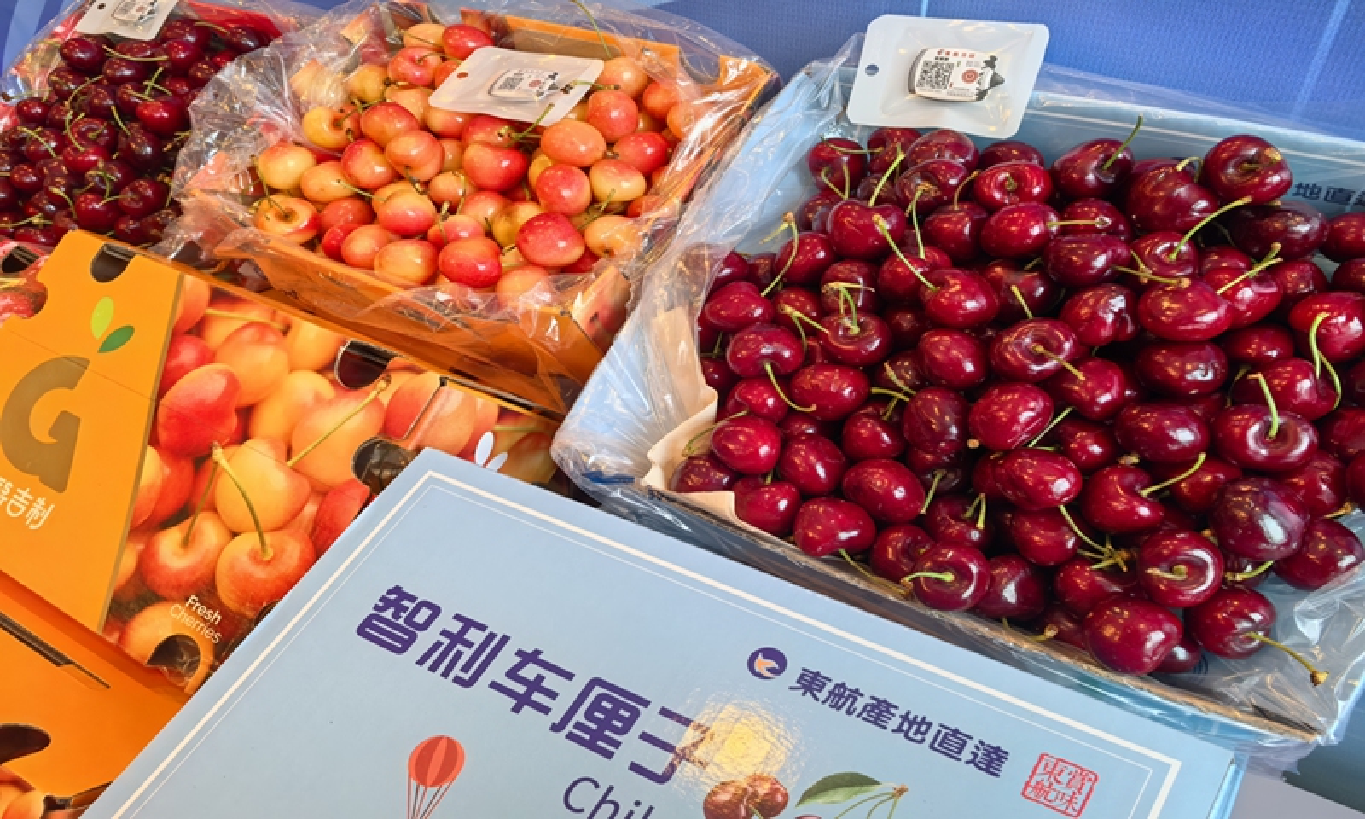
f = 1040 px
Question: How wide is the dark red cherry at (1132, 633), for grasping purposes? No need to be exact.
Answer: 25 millimetres.

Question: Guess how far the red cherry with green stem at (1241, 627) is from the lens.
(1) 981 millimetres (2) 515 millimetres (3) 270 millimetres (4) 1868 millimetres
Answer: (3)

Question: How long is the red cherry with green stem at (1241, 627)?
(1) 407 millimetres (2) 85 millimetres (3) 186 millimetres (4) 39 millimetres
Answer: (4)

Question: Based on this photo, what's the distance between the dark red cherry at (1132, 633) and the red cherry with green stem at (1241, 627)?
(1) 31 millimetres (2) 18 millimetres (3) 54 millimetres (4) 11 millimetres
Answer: (1)

